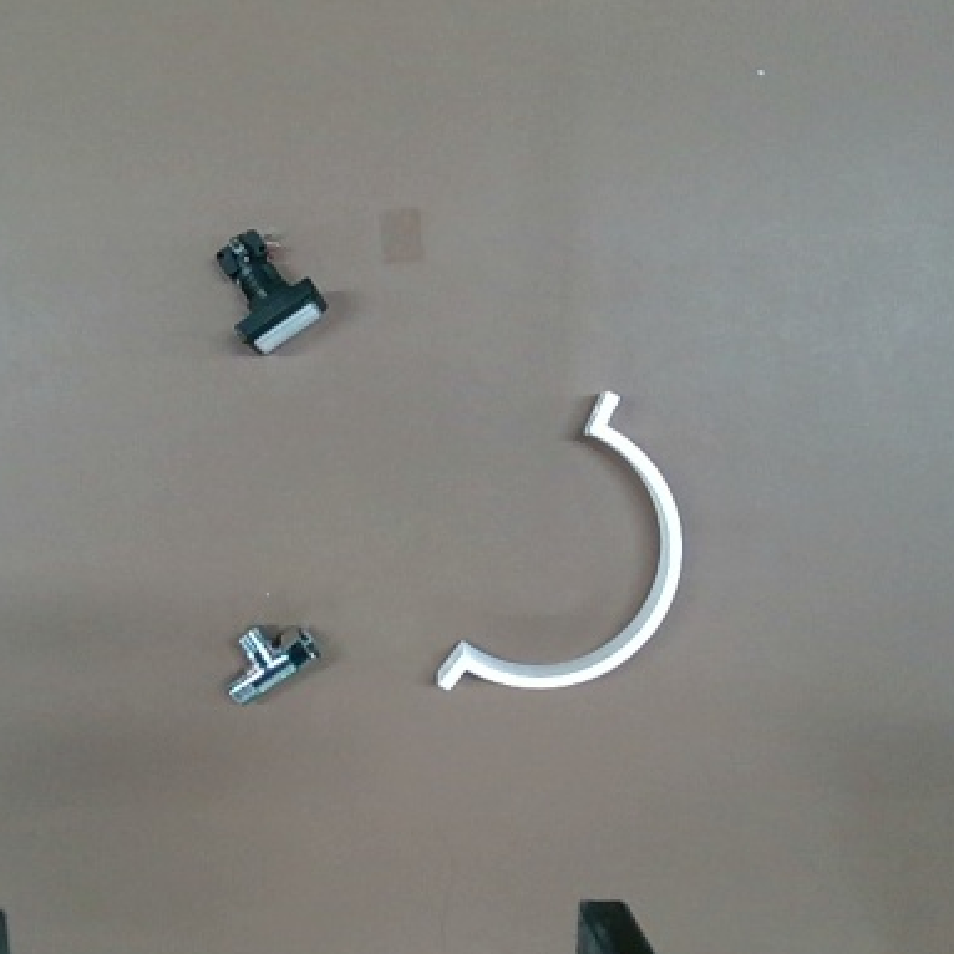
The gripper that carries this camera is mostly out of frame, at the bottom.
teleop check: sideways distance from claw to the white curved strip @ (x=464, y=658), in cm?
right 7.1 centimetres
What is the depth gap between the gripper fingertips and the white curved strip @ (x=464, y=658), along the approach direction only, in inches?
about 15.8 inches
